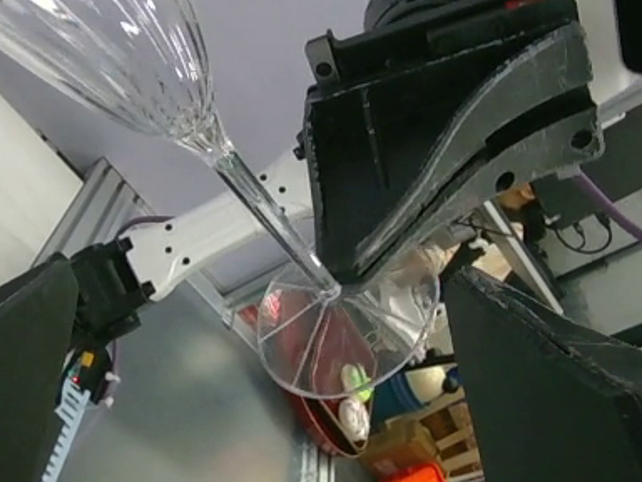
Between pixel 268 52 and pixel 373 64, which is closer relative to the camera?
pixel 373 64

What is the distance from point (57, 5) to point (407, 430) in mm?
3172

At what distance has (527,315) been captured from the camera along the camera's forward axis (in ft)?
0.374

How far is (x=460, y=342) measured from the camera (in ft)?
0.466

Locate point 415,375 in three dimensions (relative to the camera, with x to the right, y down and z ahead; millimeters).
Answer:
(398, 575, 2911)

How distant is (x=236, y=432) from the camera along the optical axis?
0.889m

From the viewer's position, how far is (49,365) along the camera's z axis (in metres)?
0.131

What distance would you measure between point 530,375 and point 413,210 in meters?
0.103

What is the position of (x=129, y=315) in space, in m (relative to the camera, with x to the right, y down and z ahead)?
(-0.178, 0.069, 0.597)

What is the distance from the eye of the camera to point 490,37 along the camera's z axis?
0.759 ft

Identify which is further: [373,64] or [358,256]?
[373,64]

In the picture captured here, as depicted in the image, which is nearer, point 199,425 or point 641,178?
point 199,425

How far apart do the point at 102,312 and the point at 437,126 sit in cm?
43.9

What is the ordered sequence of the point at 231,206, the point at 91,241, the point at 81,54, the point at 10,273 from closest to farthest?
the point at 81,54 → the point at 231,206 → the point at 10,273 → the point at 91,241

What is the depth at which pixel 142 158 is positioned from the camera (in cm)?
90.9

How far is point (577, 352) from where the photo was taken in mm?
98

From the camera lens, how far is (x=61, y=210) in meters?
0.780

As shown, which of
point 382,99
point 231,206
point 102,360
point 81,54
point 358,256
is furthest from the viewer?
point 102,360

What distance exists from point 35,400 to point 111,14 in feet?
0.244

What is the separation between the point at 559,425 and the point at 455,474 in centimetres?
341.2

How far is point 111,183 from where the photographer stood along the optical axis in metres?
0.890

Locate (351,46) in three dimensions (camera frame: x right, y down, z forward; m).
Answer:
(0.012, -0.074, 0.247)

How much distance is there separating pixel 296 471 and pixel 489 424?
90.7 cm
